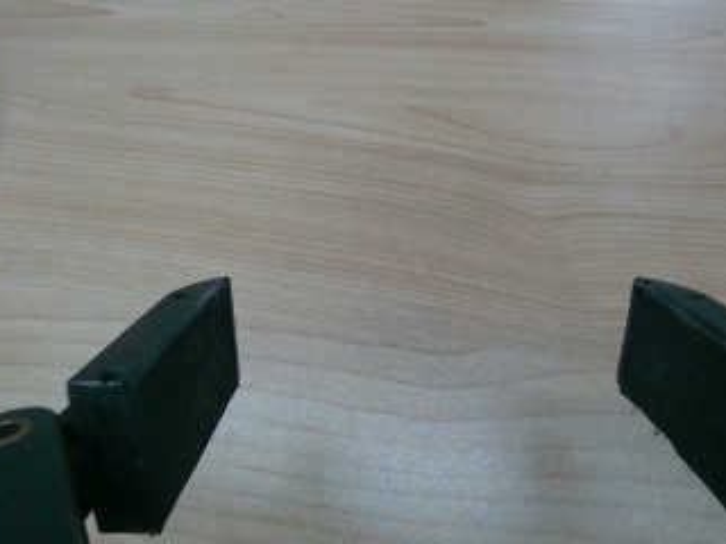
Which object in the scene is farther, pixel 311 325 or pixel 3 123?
pixel 3 123

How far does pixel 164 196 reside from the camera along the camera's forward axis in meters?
0.177

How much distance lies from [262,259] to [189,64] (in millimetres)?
111

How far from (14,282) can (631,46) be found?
24.6 cm

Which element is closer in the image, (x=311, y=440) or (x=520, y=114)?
(x=311, y=440)

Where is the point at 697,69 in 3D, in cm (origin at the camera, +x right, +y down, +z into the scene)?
(13.3, -8.1, 18.8)

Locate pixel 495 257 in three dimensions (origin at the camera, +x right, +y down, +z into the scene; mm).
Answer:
(42, -5, 152)

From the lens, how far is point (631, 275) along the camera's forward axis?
144 millimetres

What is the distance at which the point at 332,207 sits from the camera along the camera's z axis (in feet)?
0.551

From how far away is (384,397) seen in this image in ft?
0.435

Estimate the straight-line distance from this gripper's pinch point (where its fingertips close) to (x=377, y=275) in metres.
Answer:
0.042

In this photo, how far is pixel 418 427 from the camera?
0.128m

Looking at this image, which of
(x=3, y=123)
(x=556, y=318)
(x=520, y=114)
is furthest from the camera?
(x=3, y=123)

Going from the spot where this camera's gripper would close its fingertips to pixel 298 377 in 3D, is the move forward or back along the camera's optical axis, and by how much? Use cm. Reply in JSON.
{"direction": "forward", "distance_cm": 2.6}

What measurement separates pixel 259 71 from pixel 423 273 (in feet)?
0.392

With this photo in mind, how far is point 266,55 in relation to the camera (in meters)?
0.214

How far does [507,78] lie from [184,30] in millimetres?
147

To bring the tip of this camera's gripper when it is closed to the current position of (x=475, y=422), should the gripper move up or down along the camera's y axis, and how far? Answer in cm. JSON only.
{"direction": "down", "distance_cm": 3.3}

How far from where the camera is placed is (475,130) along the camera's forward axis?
18.0 cm

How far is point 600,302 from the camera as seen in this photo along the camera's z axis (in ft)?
0.461

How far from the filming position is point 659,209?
0.156 meters

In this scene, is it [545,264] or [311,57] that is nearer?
[545,264]

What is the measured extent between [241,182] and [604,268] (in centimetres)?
12.4

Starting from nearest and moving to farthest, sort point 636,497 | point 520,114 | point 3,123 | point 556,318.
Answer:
point 636,497 < point 556,318 < point 520,114 < point 3,123

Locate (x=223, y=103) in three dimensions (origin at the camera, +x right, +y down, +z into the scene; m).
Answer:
(-0.056, -0.068, 0.201)

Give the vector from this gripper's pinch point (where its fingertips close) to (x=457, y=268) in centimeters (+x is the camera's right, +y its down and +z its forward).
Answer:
(1.5, -0.7, 3.9)

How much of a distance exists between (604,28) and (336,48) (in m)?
0.115
